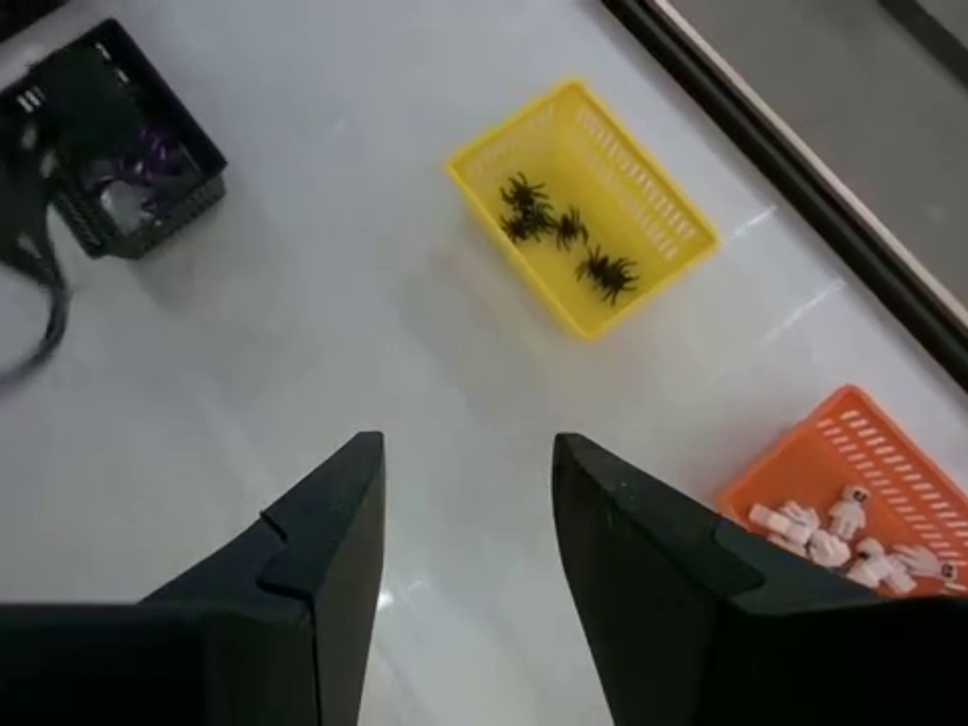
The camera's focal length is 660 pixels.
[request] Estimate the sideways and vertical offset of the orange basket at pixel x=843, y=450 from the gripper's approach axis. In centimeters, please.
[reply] 26.3 right, 15.0 down
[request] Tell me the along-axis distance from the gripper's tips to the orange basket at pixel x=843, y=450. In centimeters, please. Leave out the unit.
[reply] 28.1
